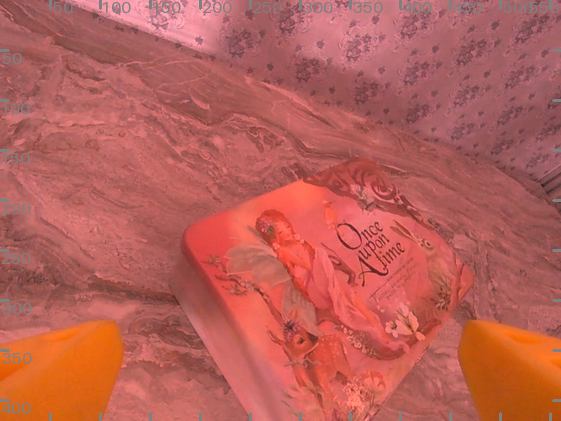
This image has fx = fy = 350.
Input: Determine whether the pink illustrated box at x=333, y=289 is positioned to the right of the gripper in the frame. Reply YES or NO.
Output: YES
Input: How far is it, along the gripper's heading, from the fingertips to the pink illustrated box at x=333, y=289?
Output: 14.8 cm
